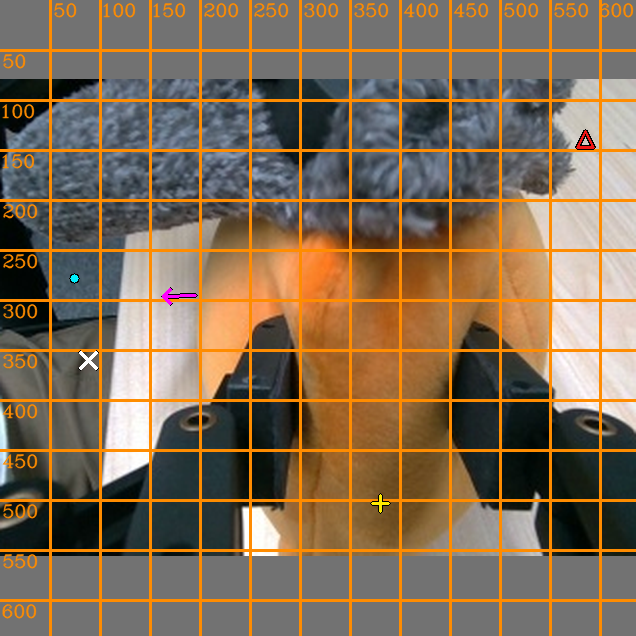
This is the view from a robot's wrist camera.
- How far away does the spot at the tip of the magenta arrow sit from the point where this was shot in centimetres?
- 22.4 cm
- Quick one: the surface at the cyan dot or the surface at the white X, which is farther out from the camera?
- the surface at the cyan dot
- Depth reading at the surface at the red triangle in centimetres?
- 30.9 cm
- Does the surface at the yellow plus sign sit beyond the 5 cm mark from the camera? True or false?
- true
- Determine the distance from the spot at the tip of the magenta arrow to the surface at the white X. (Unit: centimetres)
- 11.4 cm
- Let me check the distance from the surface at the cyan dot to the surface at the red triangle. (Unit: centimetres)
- 112.9 cm
